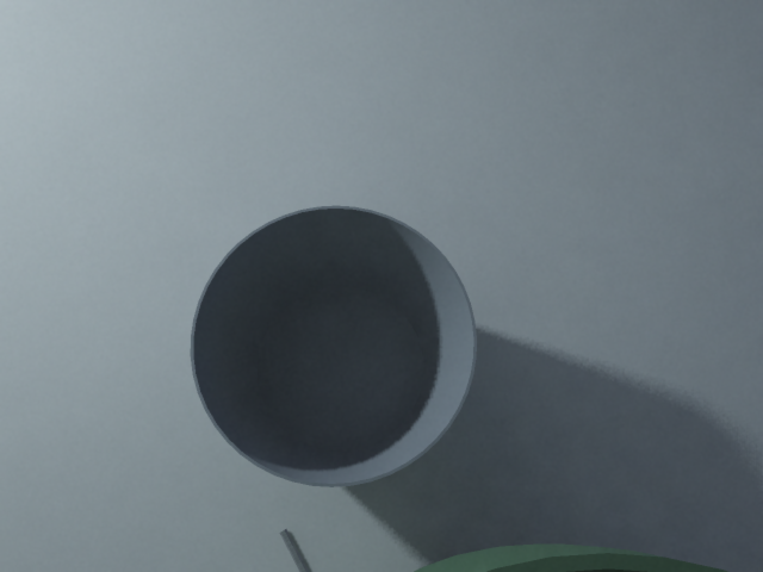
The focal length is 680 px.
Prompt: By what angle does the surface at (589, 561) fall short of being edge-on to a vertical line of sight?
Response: ~90°

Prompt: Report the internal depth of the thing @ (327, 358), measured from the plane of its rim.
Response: ~67mm

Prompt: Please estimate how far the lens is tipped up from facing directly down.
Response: ~16°

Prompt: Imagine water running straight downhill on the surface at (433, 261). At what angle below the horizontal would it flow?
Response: ~80°

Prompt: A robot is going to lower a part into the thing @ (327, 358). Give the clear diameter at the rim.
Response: ~109mm

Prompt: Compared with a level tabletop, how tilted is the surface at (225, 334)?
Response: ~78°

